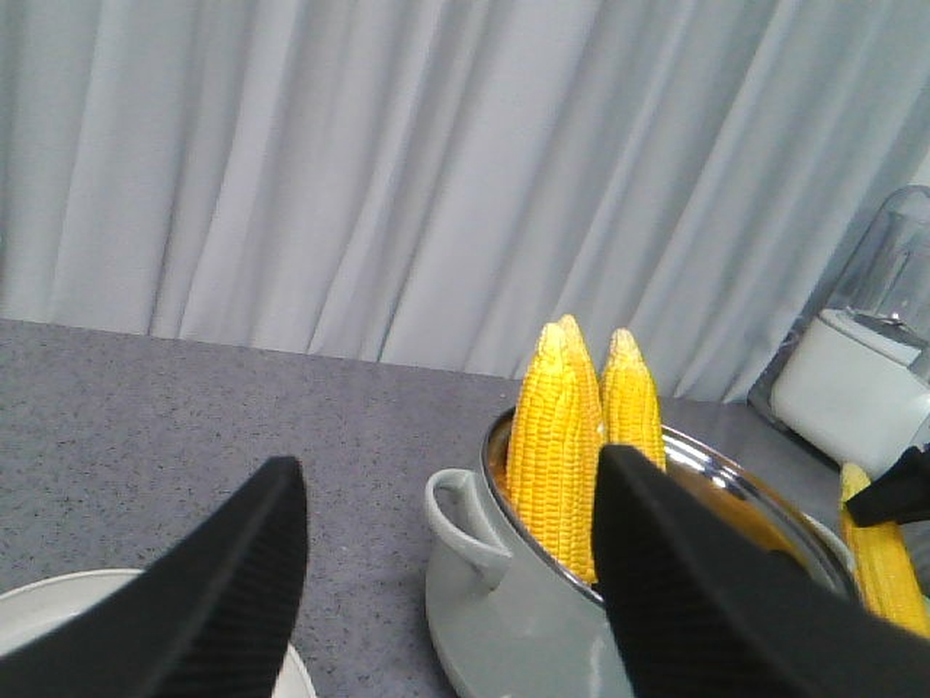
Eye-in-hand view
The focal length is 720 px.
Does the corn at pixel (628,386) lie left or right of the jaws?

I'd say right.

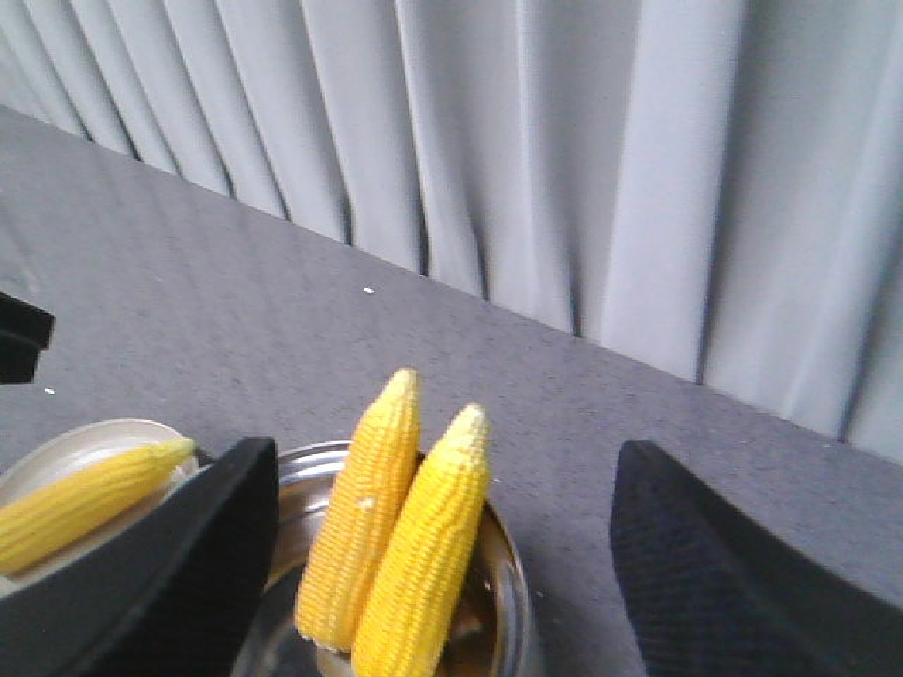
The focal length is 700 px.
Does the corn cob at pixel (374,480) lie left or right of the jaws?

I'd say left.

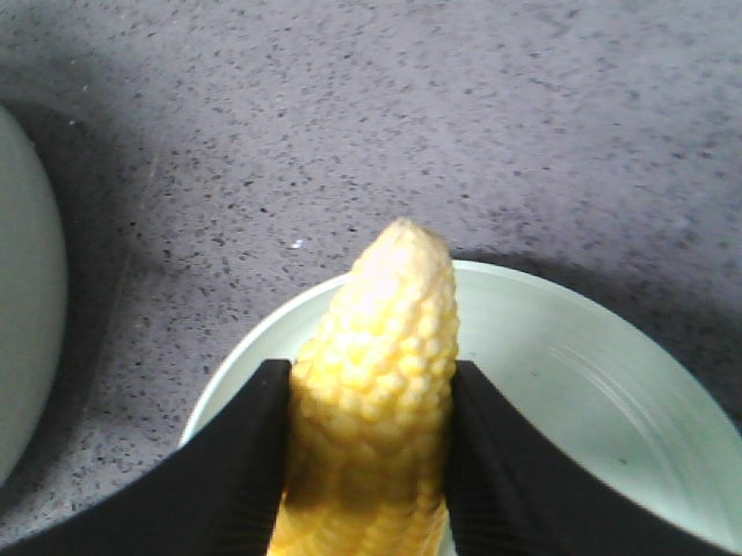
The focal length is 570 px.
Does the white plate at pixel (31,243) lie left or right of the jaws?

I'd say left.

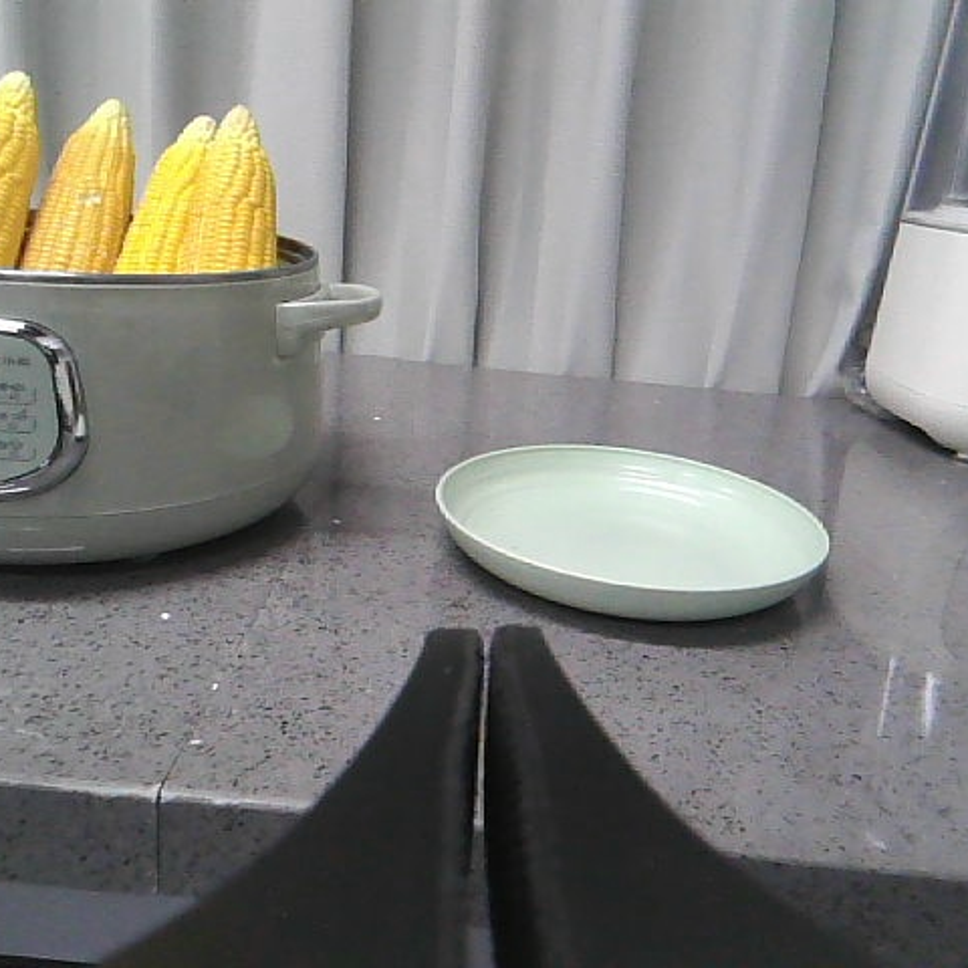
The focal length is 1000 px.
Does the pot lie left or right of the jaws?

I'd say left.

